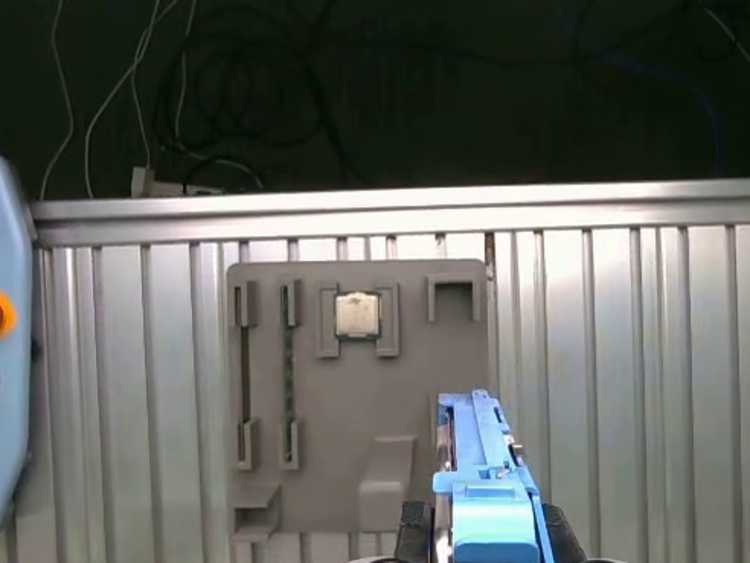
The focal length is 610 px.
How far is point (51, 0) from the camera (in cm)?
132.3
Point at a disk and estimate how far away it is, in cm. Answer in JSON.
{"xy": [485, 453], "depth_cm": 16.9}
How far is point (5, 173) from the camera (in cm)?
45.2
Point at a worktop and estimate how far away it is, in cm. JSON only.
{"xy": [723, 377], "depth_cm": 49.9}
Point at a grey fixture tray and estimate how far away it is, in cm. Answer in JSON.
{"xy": [358, 408], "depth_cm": 48.4}
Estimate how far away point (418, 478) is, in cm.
48.7
